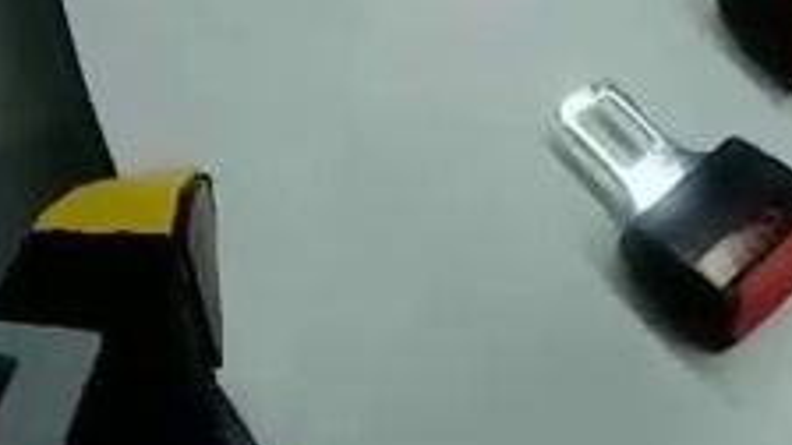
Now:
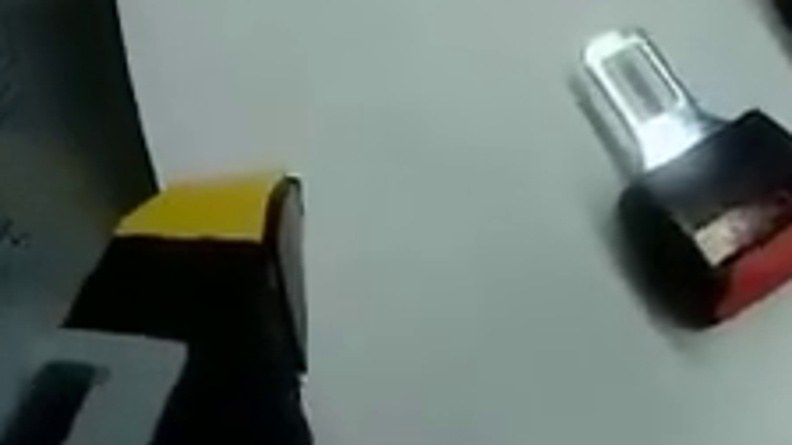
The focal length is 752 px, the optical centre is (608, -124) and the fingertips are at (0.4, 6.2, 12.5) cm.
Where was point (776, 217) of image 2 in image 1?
[769, 234]
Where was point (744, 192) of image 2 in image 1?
[735, 217]
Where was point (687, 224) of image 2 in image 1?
[688, 255]
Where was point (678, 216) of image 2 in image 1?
[678, 249]
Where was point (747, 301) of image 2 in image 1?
[759, 318]
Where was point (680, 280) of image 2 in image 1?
[692, 308]
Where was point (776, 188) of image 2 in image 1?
[764, 208]
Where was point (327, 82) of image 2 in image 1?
[314, 176]
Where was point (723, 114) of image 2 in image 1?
[700, 147]
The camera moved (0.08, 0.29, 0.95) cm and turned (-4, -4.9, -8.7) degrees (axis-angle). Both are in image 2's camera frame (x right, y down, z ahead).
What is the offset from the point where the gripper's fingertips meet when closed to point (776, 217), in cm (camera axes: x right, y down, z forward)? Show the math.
Match in image 1: (769, 234)
Lens distortion: too large to triangulate
Estimated depth ≈ 18.2 cm
Right of the camera ≈ 4.5 cm
Down from the camera ≈ 9.1 cm
Offset = (right, down, depth) - fingertips = (4.5, 9.1, 18.2) - (0.4, 6.2, 12.5) = (4.1, 2.9, 5.7) cm
If I closed now, would that point be between the fingertips? no
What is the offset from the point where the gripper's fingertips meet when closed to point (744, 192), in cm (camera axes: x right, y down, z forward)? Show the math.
Match in image 1: (735, 217)
Lens distortion: too large to triangulate
Estimated depth ≈ 18.7 cm
Right of the camera ≈ 3.6 cm
Down from the camera ≈ 8.5 cm
Offset = (right, down, depth) - fingertips = (3.6, 8.5, 18.7) - (0.4, 6.2, 12.5) = (3.2, 2.3, 6.2) cm
If I closed now, would that point be between the fingertips? no
